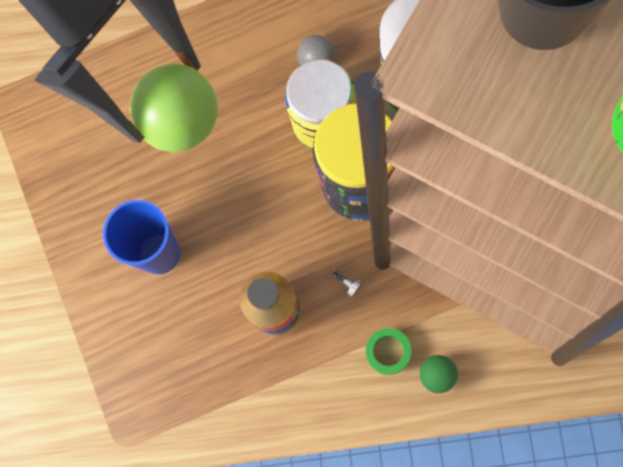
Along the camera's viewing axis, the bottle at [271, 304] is 1.015 meters out.
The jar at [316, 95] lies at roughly 1.073 meters from the camera.
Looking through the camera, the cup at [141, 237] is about 1.142 meters away.
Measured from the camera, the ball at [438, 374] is 1.065 meters away.
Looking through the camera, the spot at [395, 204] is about 0.865 meters away.
